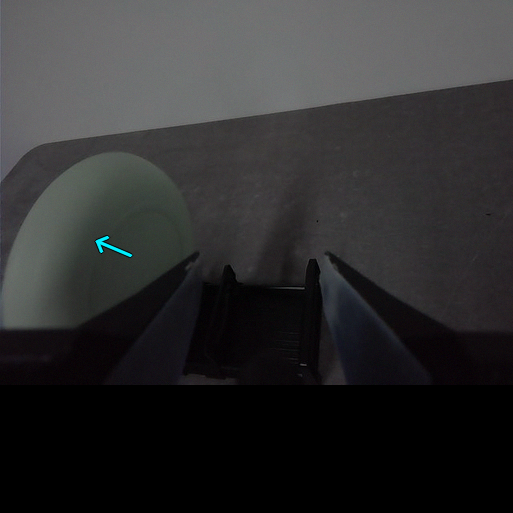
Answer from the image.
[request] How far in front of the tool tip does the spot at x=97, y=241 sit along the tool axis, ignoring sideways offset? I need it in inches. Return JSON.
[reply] {"result_in": 5.3}
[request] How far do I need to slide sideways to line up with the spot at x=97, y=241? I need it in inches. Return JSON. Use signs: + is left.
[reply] {"left_in": 4.9}
